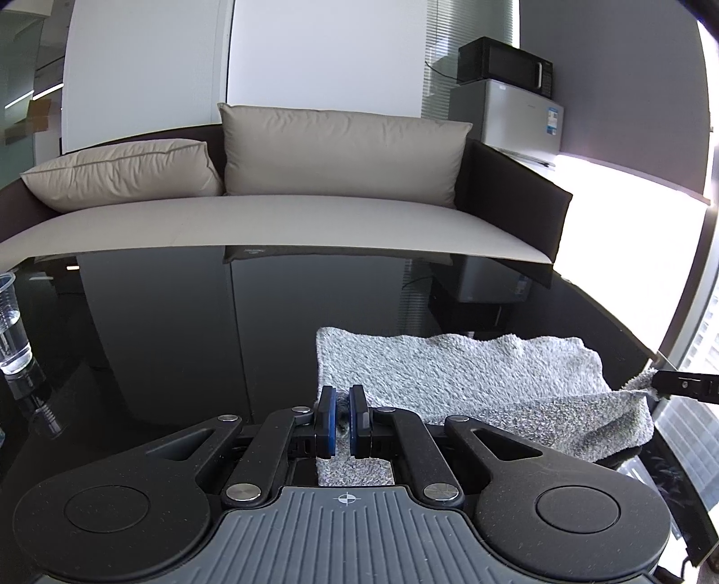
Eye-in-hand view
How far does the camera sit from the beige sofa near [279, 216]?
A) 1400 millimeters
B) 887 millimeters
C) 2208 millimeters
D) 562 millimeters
B
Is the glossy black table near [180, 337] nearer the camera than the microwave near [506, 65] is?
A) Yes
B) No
A
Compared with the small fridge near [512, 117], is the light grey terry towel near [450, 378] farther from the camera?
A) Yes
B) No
B
